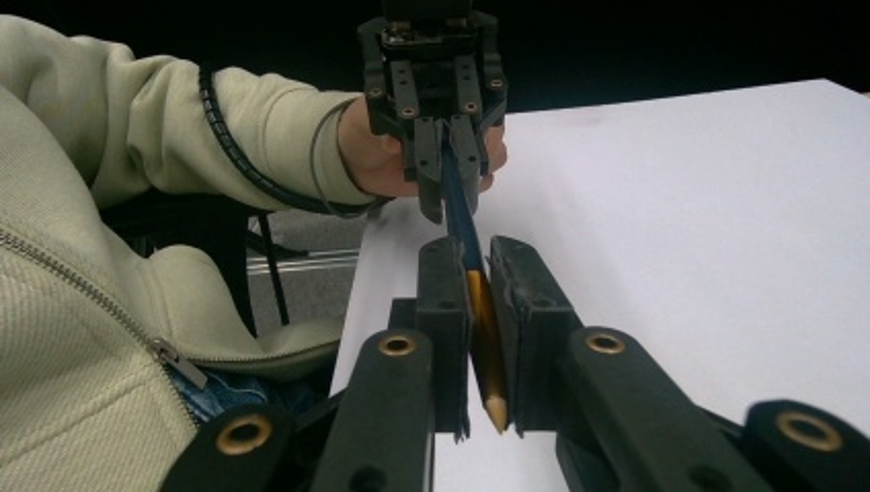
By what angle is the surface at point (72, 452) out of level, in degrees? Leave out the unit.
38
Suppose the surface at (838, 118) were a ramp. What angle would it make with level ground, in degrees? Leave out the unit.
0
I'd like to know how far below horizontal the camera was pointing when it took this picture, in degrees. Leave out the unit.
37
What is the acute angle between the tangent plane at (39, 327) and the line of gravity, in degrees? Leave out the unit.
14
